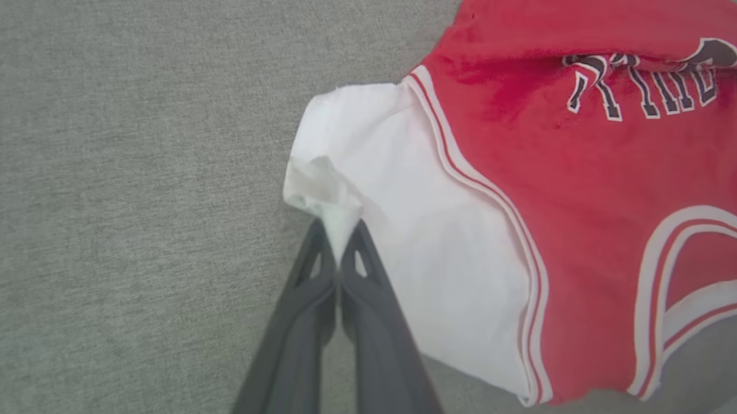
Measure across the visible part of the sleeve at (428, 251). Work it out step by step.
Actual span ≈ 17.0 cm
Endpoints: (313, 99), (530, 387)
Span in pixels = sqrt((530 - 313)^2 + (387 - 99)^2) = 361 px
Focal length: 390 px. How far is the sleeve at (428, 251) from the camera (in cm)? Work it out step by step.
Depth = focal length * actual span / span in pixels = 390 * 17.0 / 361 = 18.4 cm
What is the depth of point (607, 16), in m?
0.243
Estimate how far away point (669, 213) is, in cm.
21.6
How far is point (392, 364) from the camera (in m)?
0.064
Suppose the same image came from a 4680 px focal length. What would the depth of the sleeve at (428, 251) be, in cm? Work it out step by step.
Depth = focal length * actual span / span in pixels = 4680 * 17.0 / 361 = 220.4 cm
